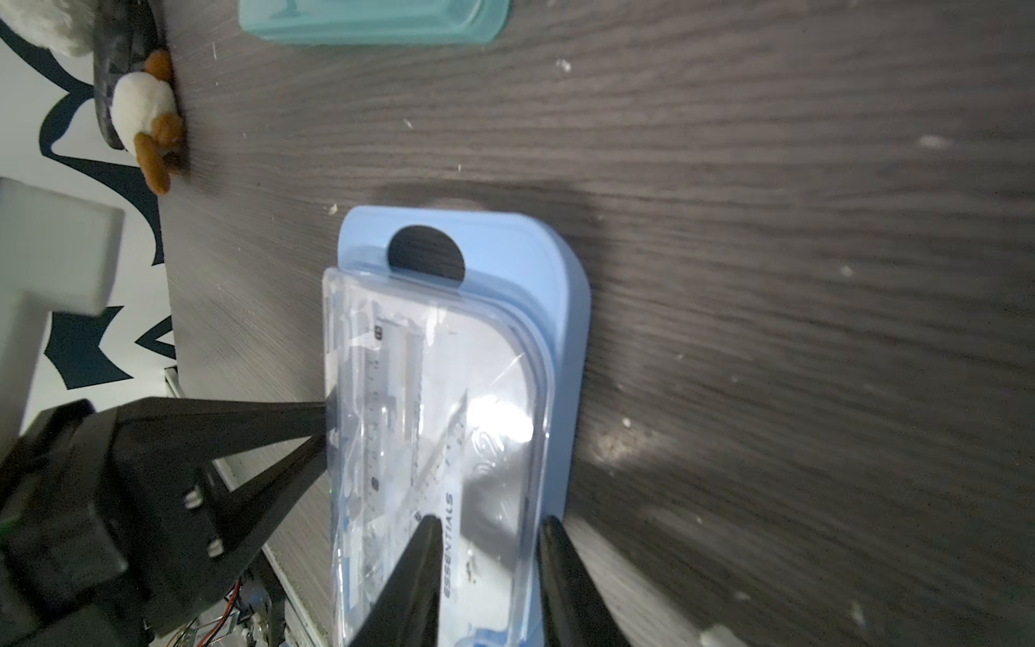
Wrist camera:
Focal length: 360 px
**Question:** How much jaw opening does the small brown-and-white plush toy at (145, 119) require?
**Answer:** That'd be about 5.5 cm.

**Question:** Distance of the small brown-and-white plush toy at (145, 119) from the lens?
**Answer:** The small brown-and-white plush toy at (145, 119) sits about 30.5 cm away.

